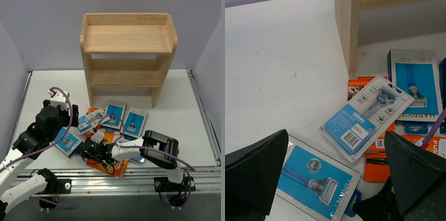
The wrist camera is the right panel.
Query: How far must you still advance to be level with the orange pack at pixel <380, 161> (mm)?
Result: Something like 79 millimetres.
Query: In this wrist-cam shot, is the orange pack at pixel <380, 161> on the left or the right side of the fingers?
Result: Pretty sure it's right.
